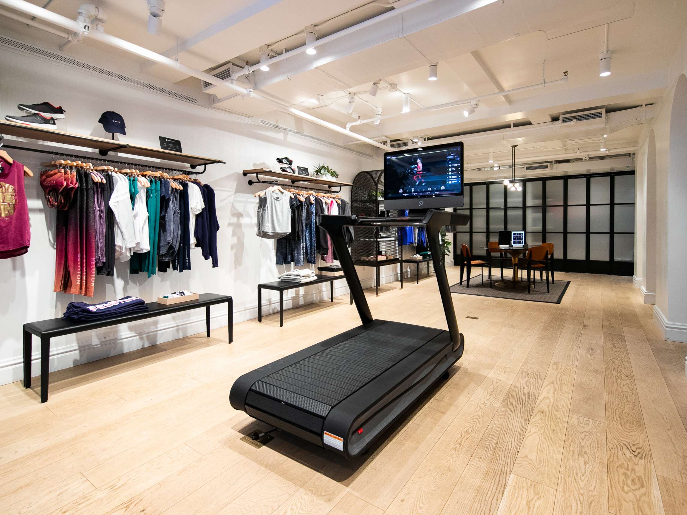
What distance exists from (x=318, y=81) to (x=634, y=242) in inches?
337

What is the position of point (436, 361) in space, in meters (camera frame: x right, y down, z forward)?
(0.70, 0.79, 2.80)

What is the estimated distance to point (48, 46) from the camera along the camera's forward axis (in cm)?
329

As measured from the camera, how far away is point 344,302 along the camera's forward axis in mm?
6344

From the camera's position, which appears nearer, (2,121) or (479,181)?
(2,121)

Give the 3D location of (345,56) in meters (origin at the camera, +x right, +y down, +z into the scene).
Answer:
(0.02, -1.91, 3.52)

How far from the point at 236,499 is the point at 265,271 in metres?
3.90

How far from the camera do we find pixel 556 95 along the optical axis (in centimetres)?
517

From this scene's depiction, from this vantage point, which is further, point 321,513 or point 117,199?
point 117,199

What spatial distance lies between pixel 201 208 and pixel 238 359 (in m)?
1.75

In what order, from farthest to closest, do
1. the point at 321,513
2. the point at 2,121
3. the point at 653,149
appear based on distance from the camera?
the point at 653,149 → the point at 2,121 → the point at 321,513

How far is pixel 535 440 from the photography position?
217cm

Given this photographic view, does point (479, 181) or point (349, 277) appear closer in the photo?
point (349, 277)

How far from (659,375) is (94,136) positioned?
18.1 ft

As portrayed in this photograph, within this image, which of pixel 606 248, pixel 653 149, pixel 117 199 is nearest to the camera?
pixel 117 199

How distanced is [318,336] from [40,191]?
2.97 m

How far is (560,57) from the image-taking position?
167 inches

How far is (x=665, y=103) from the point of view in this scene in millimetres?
4406

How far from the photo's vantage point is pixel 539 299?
6.37 meters

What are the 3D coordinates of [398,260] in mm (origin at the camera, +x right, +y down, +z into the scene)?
(1126, 58, 7543)

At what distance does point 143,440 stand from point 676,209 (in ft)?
17.1

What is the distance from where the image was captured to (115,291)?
3.78 metres

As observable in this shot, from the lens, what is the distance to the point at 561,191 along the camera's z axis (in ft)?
35.0
